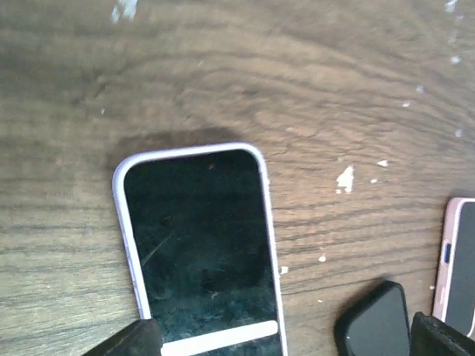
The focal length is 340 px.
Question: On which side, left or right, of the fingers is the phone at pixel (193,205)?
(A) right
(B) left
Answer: (B)

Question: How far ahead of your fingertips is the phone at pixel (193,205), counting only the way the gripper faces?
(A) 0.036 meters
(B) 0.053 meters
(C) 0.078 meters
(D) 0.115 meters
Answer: (C)

